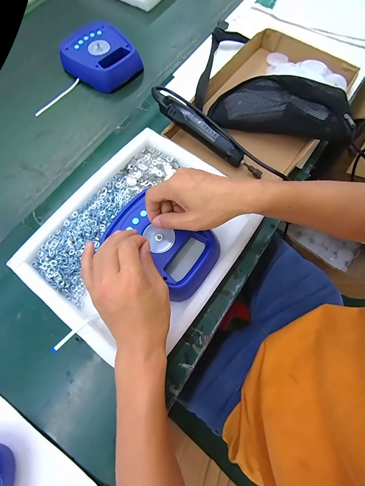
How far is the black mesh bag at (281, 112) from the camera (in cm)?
47.5
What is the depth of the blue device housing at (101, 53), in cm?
56.0
